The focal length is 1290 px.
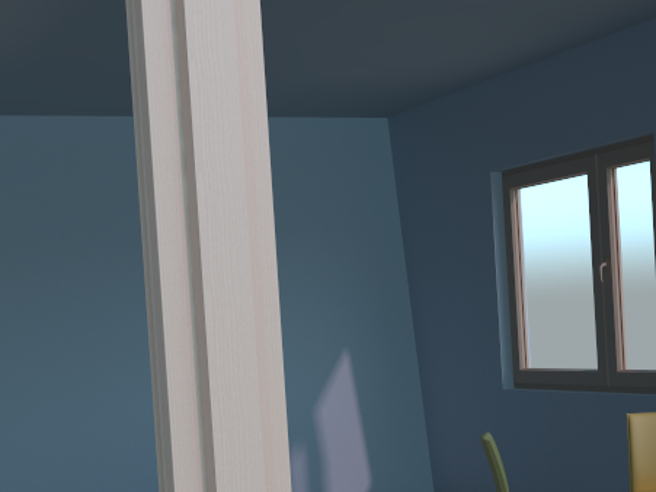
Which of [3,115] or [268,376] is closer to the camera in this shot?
[268,376]

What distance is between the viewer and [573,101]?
6810mm

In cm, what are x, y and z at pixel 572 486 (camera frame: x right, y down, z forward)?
(132, 130, 688)

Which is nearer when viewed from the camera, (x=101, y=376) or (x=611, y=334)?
(x=611, y=334)

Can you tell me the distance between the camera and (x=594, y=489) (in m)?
6.71

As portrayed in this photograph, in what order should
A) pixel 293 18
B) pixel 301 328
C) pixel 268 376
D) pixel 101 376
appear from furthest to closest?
1. pixel 301 328
2. pixel 101 376
3. pixel 293 18
4. pixel 268 376

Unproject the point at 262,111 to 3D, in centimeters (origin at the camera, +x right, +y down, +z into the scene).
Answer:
(-9, -18, 180)

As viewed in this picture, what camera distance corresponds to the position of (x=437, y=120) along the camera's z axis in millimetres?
8123

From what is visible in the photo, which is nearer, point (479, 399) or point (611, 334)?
point (611, 334)

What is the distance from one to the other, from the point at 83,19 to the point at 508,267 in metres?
3.07

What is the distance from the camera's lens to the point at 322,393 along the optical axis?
8.12 metres

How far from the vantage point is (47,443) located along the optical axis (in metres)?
7.42

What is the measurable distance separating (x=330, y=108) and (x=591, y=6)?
2.59 meters

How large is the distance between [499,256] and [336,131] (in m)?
1.60

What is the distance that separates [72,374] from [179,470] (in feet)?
19.6

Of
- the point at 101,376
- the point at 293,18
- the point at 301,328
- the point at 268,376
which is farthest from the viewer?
the point at 301,328

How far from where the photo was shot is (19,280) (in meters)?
7.51

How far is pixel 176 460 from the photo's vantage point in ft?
5.60

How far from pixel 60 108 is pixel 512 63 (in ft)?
8.52

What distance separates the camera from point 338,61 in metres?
6.75

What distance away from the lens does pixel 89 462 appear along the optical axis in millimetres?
7495

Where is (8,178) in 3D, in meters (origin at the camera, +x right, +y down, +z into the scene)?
(-1.87, -0.39, 7.61)

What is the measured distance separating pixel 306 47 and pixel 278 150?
2050 millimetres
